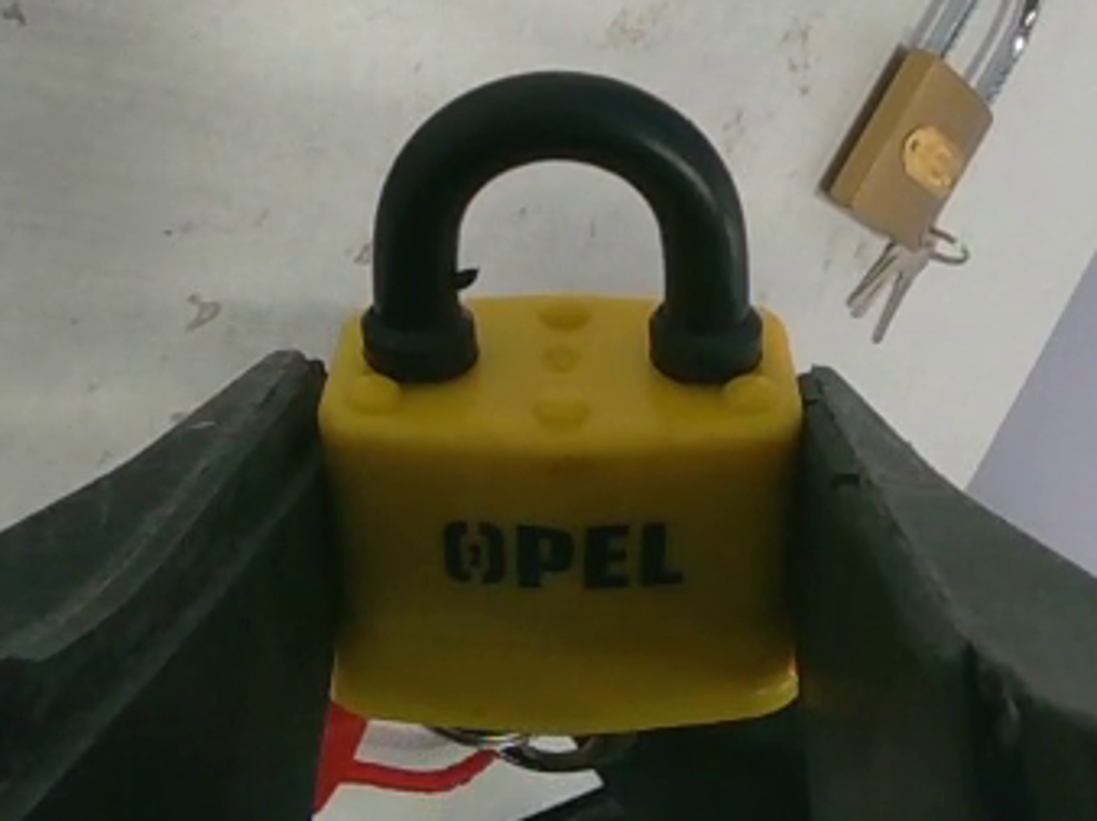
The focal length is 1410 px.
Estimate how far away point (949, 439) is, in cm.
63.3
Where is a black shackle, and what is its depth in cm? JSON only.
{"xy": [582, 118], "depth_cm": 11.9}
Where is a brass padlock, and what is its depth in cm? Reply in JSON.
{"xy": [916, 134], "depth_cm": 40.9}
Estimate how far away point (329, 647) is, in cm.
12.7
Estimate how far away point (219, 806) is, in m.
0.10
